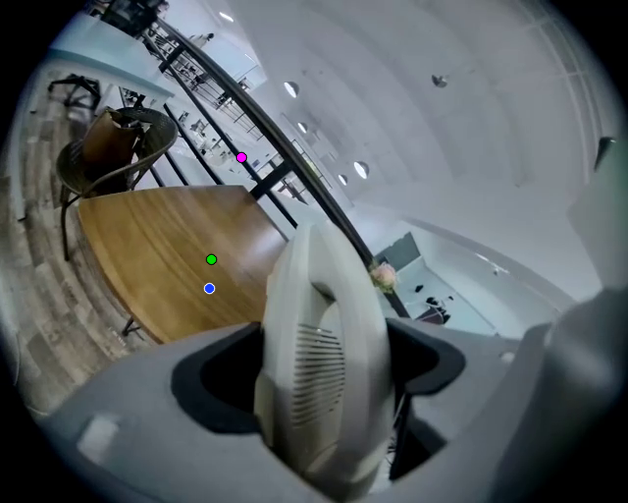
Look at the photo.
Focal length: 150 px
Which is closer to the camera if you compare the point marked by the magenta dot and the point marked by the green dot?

the point marked by the green dot

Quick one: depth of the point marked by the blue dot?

26.9 cm

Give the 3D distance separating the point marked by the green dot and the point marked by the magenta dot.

77.4 cm

